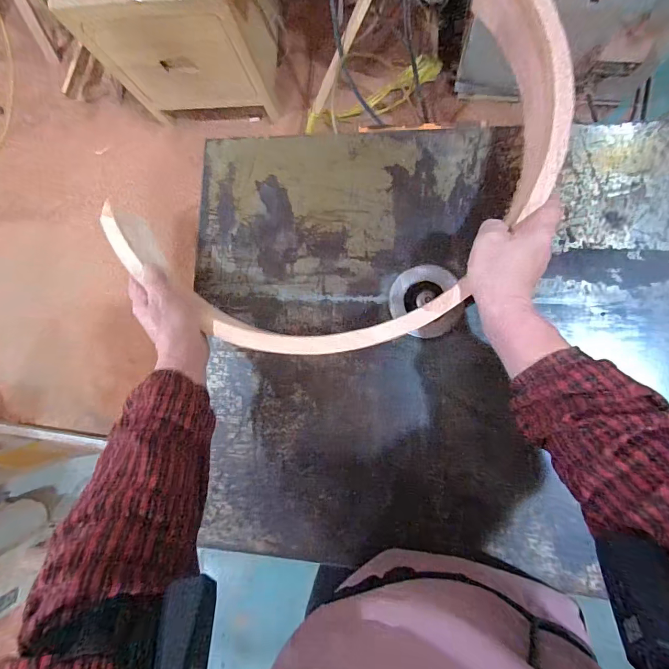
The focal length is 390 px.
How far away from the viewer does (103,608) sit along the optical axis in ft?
0.884

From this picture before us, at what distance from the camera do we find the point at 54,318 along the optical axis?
1451 millimetres

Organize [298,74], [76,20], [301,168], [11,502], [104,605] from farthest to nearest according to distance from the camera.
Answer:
1. [298,74]
2. [11,502]
3. [76,20]
4. [301,168]
5. [104,605]

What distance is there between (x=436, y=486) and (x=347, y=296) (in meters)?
0.262

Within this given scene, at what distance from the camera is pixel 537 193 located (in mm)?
401

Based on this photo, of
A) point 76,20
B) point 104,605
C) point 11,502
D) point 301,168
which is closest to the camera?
point 104,605

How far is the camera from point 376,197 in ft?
1.660

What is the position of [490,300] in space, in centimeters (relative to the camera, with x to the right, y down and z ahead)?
(14.9, -3.4, 37.2)

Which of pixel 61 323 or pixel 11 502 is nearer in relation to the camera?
pixel 11 502

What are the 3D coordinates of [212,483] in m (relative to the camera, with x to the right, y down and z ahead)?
(-0.162, 0.197, 0.525)

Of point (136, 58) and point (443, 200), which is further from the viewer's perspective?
point (136, 58)

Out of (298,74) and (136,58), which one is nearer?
(136,58)

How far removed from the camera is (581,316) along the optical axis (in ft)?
1.552

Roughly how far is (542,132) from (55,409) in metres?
1.779

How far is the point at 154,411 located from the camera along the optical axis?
0.370 metres

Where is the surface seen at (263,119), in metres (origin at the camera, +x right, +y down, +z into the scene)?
(-0.264, -0.794, 1.366)

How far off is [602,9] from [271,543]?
127.3 centimetres

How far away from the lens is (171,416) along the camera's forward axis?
14.64 inches

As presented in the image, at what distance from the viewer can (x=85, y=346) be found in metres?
1.544

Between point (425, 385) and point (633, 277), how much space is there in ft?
0.915

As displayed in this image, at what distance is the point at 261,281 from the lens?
0.527 meters

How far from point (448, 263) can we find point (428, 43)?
1.092 meters

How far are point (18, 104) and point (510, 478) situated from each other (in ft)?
6.939
